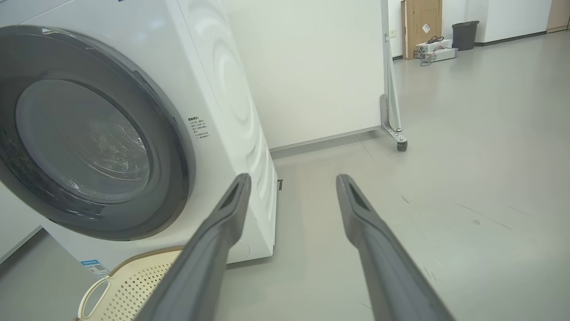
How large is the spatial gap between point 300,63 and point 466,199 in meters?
0.756

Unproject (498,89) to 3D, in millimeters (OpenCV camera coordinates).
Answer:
(1241, -500, 1193)

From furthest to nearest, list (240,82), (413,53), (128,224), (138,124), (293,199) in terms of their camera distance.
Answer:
(413,53), (293,199), (240,82), (128,224), (138,124)

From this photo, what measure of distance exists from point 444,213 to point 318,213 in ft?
1.204

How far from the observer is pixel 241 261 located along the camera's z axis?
2.155ft

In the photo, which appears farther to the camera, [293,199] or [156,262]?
[293,199]

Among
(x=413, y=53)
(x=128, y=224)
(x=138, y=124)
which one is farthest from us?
(x=413, y=53)

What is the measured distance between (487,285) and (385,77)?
2.629 ft

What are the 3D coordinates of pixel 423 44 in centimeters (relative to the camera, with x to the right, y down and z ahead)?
(155.0, -145.9, 234.6)

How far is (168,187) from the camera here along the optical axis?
45.3 centimetres

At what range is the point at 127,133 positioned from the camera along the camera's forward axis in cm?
45.2

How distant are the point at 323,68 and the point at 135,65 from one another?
723mm

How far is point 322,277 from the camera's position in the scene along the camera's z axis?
549 mm

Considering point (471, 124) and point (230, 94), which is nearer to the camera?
point (230, 94)

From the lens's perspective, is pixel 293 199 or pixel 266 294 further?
pixel 293 199

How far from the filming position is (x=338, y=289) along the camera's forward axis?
0.512m

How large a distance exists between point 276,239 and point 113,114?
1.727ft

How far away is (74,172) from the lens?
1.670 ft

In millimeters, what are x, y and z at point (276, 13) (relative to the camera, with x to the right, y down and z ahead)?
(-25, -609, 801)

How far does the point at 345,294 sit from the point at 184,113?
0.518m

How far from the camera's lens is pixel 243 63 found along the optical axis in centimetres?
88.6

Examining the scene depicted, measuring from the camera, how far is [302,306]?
50.0cm

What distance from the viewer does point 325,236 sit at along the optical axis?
2.150 feet
